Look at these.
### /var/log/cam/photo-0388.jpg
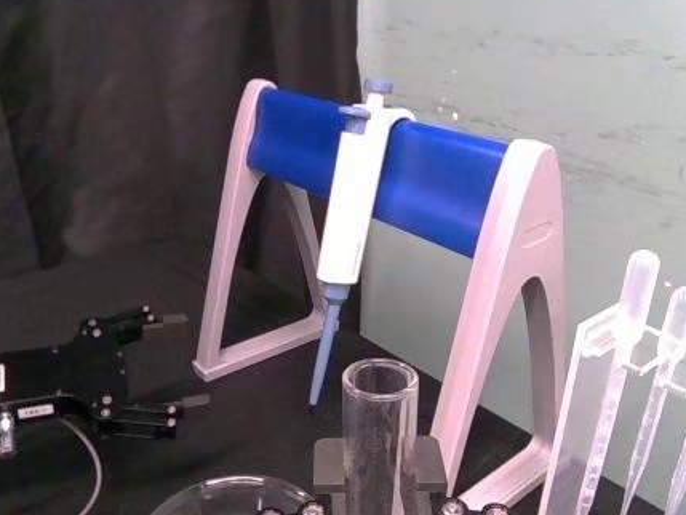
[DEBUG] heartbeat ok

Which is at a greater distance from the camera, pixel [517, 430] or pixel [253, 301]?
Pixel [253, 301]
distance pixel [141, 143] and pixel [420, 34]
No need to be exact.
Approximately 41cm
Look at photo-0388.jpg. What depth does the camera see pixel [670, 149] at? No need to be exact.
Approximately 67cm
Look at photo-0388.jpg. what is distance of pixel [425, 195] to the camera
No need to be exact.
Approximately 40cm
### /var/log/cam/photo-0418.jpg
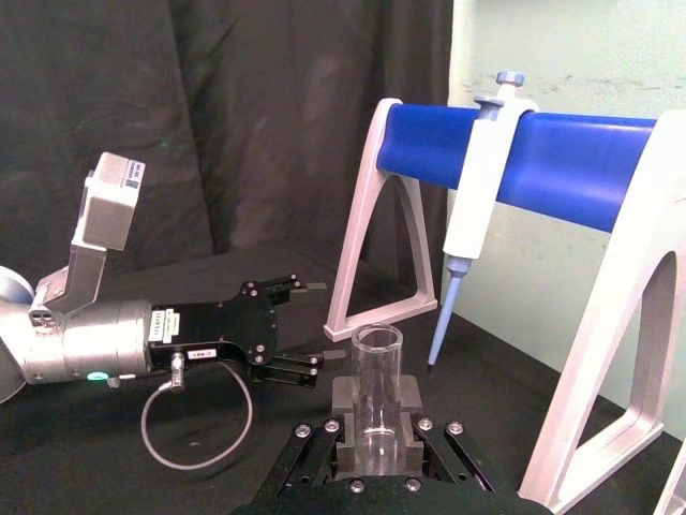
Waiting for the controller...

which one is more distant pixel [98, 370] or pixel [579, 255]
Pixel [579, 255]
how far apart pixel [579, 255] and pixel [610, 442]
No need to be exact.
Approximately 43cm
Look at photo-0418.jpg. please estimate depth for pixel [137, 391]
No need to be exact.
Approximately 43cm
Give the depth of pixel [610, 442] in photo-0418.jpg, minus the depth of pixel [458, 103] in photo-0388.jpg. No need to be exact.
-51cm
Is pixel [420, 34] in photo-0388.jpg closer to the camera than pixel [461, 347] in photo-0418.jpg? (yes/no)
No
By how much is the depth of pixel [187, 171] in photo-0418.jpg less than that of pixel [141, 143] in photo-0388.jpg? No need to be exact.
16cm
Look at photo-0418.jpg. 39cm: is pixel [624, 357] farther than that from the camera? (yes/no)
Yes
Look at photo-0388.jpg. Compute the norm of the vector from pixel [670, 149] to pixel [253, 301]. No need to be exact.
Approximately 49cm
